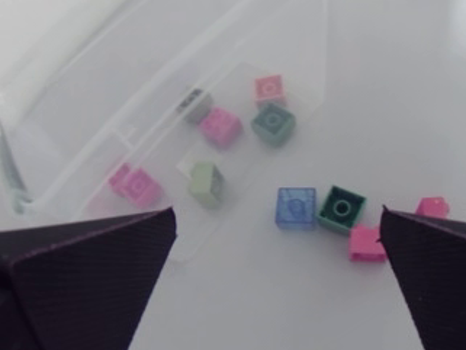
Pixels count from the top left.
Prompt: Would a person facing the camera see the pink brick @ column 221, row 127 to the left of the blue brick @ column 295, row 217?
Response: No

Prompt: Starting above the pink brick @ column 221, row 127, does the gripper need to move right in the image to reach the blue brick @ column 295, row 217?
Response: Yes

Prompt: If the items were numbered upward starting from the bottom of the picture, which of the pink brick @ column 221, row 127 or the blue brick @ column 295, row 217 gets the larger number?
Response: The pink brick

